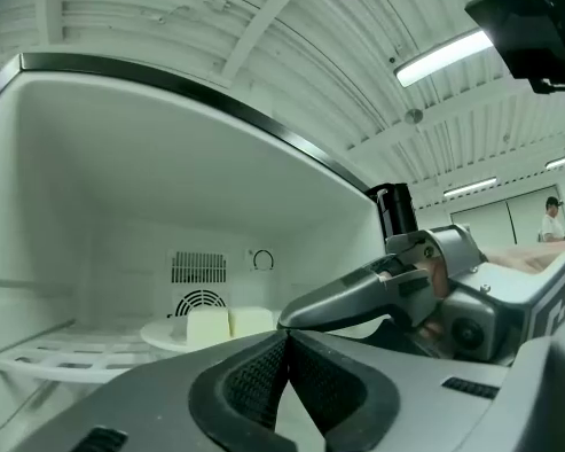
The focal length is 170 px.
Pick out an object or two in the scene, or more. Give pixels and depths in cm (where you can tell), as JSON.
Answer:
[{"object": "fan vent", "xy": [199, 298], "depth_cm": 26.8}, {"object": "white plate", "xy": [174, 335]}, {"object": "white wire shelf", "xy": [45, 360]}]

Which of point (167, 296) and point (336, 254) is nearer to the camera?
point (167, 296)

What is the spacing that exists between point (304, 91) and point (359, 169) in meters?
1.642

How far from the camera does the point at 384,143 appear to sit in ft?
7.620

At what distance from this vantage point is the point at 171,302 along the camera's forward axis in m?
0.236

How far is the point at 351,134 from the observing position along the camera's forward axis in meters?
2.462

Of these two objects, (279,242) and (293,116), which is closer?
(279,242)

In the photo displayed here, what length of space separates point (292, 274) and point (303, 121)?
227.4 cm

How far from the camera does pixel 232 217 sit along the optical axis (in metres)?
0.283

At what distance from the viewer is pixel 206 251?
30.5 centimetres

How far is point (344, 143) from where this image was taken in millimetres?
2666

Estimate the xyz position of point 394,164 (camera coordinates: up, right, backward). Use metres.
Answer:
(1.319, 2.283, -3.120)

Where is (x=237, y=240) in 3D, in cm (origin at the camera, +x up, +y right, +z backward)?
(-2.9, -9.4, -35.4)

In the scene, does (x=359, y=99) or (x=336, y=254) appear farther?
(x=359, y=99)

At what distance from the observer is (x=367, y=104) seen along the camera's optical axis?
1.931m

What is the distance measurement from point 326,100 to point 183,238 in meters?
2.423

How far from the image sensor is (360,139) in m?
2.548

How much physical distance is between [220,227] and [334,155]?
257.5 centimetres
